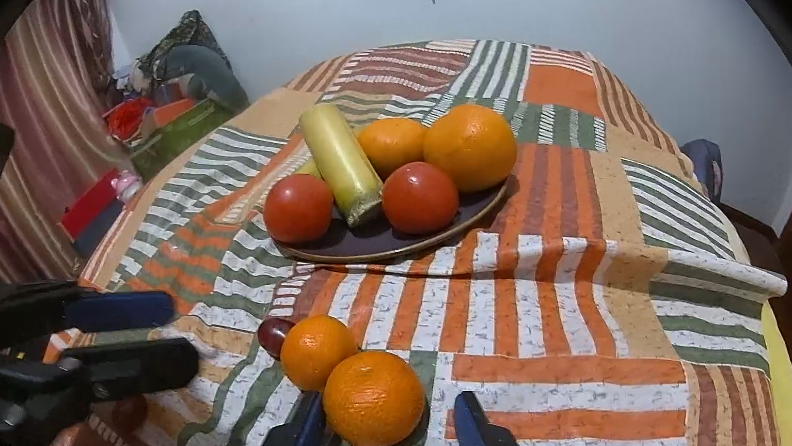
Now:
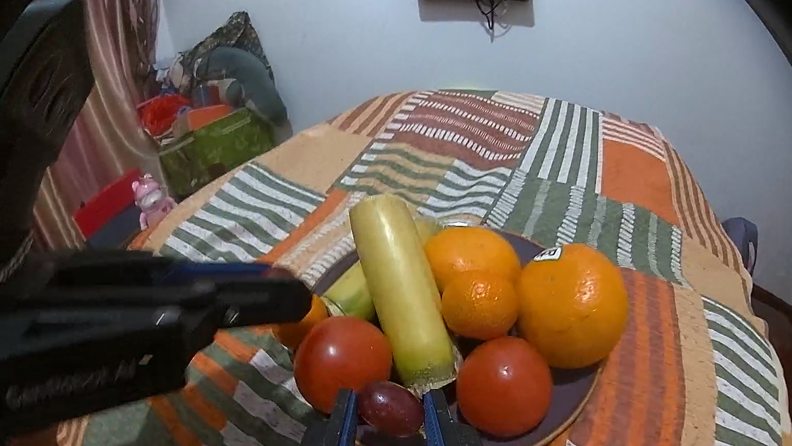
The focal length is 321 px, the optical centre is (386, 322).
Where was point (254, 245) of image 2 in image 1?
[232, 183]
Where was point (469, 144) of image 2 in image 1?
[405, 82]
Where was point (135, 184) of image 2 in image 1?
[114, 181]
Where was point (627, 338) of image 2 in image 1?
[537, 178]
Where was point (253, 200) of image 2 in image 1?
[227, 153]
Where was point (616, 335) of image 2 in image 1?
[505, 154]
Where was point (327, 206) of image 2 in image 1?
[289, 147]
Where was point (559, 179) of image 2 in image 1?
[485, 95]
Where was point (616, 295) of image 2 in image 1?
[496, 126]
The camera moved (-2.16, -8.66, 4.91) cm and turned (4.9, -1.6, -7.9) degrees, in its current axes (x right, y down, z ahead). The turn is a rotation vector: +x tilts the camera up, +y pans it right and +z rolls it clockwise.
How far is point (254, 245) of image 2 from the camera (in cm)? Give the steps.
Match in image 1: (232, 183)
Lens distortion: too large to triangulate
Estimated depth ≈ 30.8 cm
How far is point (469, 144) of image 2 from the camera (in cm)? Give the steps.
Match in image 1: (405, 82)
Lens distortion: too large to triangulate
Estimated depth ≈ 35.8 cm
